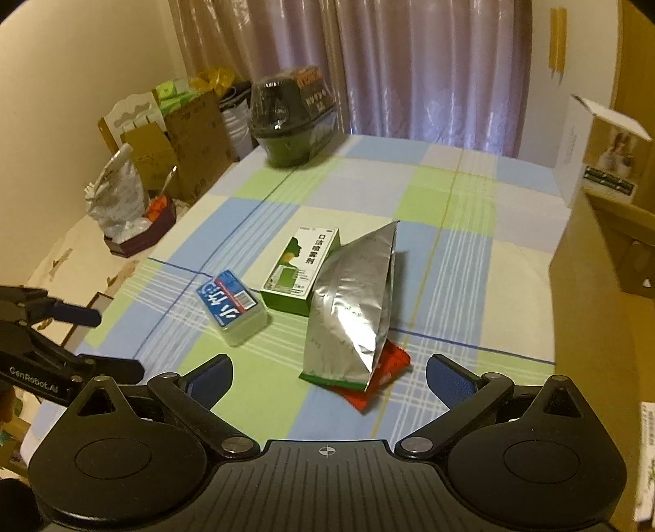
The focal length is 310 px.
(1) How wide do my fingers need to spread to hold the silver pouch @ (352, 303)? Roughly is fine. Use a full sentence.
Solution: From the image, the width of the silver pouch @ (352, 303) is estimated at 7 cm.
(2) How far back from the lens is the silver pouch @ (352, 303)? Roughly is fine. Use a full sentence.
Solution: The z-distance from the camera to the silver pouch @ (352, 303) is 26 cm.
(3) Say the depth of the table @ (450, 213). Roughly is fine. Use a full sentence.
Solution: The table @ (450, 213) appears at a camera distance of 40 cm.
